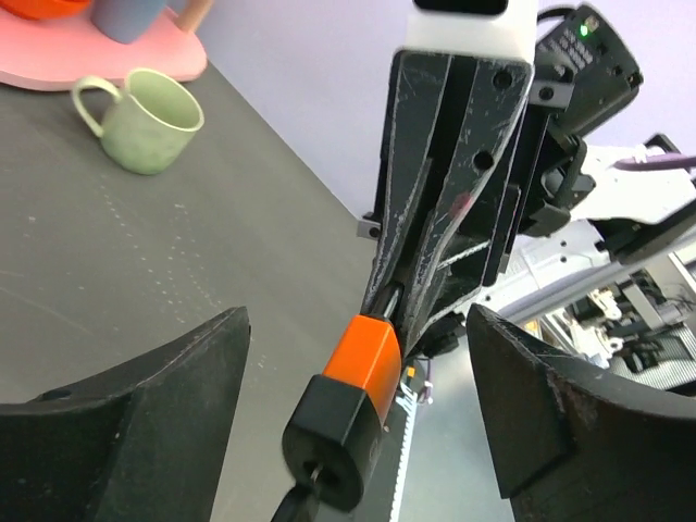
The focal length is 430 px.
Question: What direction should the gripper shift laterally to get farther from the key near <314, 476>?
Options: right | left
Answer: right

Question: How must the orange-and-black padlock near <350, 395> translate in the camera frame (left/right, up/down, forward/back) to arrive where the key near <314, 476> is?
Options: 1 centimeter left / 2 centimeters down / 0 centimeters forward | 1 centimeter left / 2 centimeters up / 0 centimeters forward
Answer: 1 centimeter left / 2 centimeters down / 0 centimeters forward

